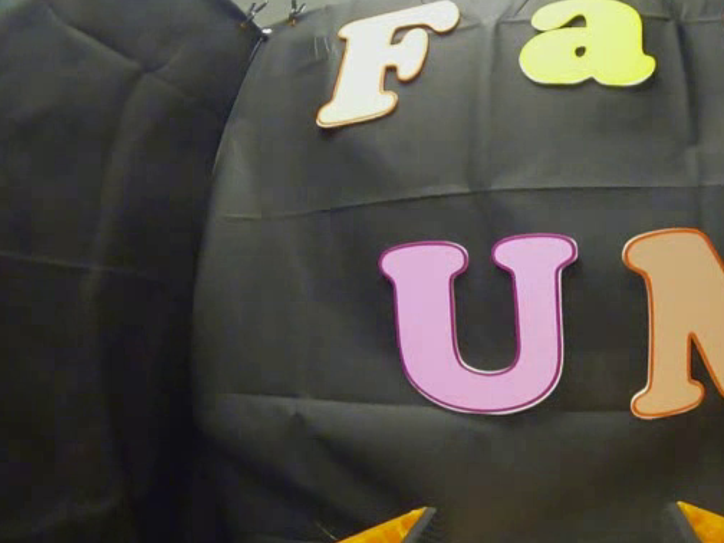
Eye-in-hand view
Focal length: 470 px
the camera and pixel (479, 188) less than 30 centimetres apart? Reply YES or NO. NO
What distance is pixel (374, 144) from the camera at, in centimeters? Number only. 75.4
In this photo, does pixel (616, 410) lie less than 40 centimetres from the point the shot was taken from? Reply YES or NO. NO
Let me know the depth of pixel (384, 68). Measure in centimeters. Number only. 77.4
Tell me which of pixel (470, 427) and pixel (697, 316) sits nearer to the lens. pixel (697, 316)
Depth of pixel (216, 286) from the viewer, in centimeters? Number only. 88.0
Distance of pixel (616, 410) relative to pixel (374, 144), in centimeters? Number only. 61.6
